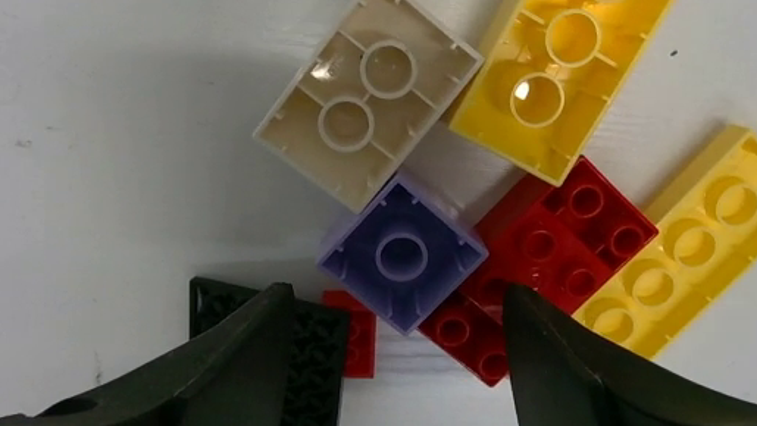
- How wide must the gripper open to fit around the purple lego at (402,254)?
- The breadth of the purple lego at (402,254) is about 3.2 centimetres.
- Tell me the distance between the purple lego at (402,254) and the yellow lego at (735,199).
- The estimated distance from the yellow lego at (735,199) to the purple lego at (402,254) is 9.6 centimetres.
- What's the depth of the purple lego at (402,254) in this frame?
- The z-distance from the camera to the purple lego at (402,254) is 15.0 centimetres.
